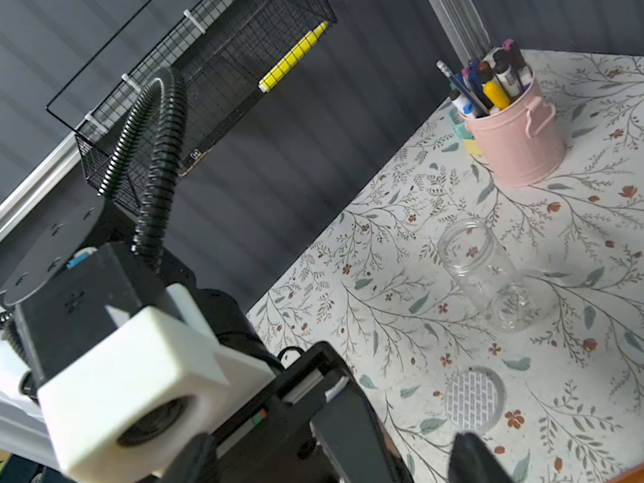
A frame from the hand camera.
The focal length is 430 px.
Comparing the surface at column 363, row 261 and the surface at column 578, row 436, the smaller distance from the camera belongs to the surface at column 578, row 436.
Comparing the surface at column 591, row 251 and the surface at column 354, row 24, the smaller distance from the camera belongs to the surface at column 591, row 251.
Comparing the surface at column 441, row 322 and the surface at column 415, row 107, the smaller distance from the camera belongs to the surface at column 441, row 322.
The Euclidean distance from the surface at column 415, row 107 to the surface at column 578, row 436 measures 24 in.
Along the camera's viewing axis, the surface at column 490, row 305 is 17 in out.
